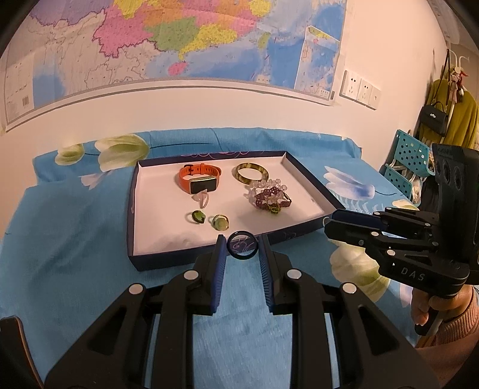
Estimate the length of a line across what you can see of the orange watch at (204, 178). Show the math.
True span ≈ 6.2 cm
Edges: (178, 180), (219, 177)
Span in pixels = √((219 − 178)² + (180 − 177)²) = 41 px
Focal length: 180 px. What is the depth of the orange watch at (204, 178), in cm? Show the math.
Distance = focal length × true span ÷ span in pixels = 180 × 6.2 ÷ 41 = 27.2 cm
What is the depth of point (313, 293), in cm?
6.4
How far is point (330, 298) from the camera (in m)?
0.066
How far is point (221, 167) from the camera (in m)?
0.336
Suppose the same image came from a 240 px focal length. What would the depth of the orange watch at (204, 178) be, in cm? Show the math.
Distance = focal length × true span ÷ span in pixels = 240 × 6.2 ÷ 41 = 36.3 cm
